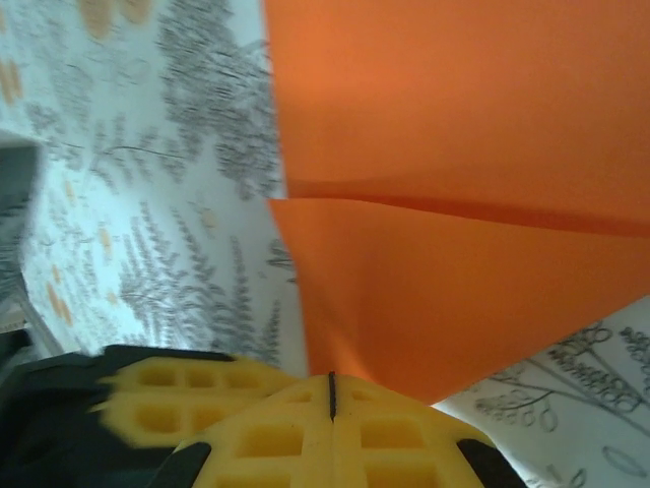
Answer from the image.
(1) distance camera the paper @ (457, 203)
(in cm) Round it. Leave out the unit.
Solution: 8
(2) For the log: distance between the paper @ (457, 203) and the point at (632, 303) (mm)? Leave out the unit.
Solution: 33
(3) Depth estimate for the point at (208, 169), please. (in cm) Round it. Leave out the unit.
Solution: 14
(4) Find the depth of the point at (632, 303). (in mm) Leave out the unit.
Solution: 64
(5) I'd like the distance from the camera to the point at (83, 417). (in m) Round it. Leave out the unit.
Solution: 0.09
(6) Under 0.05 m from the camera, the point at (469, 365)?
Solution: no
